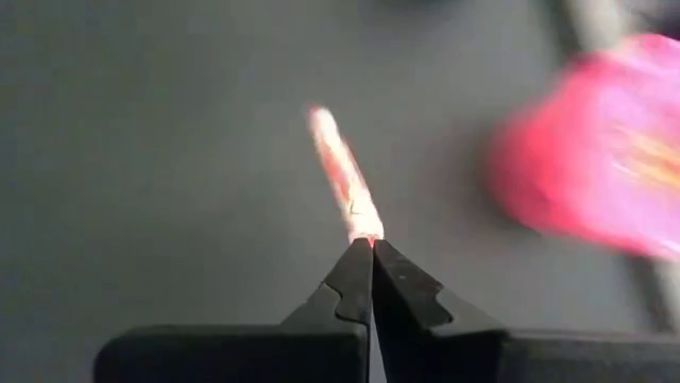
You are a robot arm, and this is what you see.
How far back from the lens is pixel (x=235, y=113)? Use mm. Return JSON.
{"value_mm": 228}
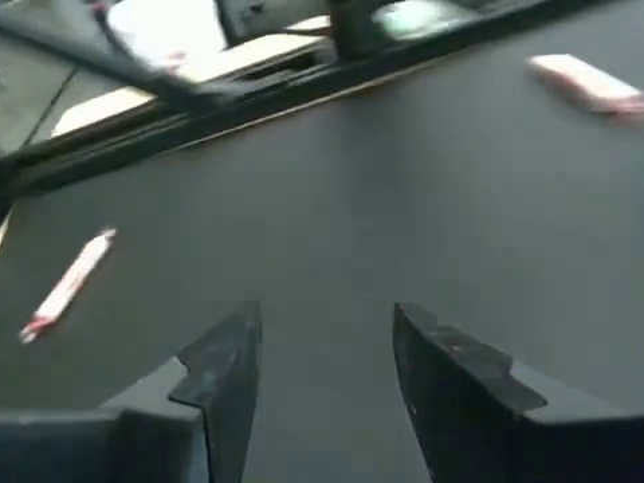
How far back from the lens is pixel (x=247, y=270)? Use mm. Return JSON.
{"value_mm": 258}
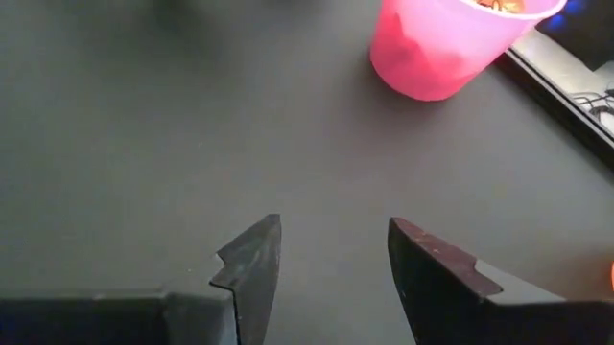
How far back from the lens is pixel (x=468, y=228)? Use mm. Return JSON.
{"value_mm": 271}
